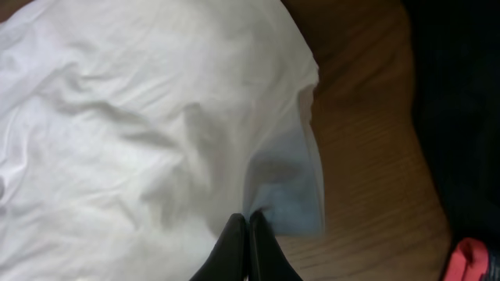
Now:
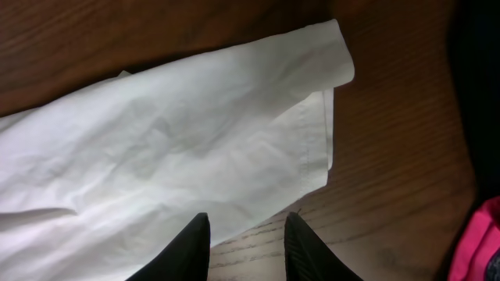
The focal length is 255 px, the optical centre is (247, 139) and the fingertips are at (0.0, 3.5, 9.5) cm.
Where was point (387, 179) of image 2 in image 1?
[377, 222]
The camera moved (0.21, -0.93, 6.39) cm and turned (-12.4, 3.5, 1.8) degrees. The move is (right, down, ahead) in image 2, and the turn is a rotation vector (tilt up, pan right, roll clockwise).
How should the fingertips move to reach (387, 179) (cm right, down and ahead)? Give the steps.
In image 1: (377, 222)
Lens distortion: small
With the camera's turn undone = (377, 222) rotated by (12.4, -3.5, -1.8) degrees = (354, 159)
Shift in x = 354 − 387 = -33 px
Pixels from centre = 354 − 247 = 107 px
Depth = (focal length × move right − pixels from centre × move ahead) ÷ shift = (255 × 0.21 − 107 × 6.39) ÷ (-33) = (53.55 − 683.73) ÷ (-33) = -630.18 ÷ (-33) = 19.1 cm
Right of the camera ≈ 10.6 cm
Down from the camera ≈ 3.1 cm
Offset = (right, down, depth) − fingertips = (10.6, 3.1, 19.1) − (0.0, 3.5, 9.5) = (10.6, -0.4, 9.6) cm
Between the fingers? no
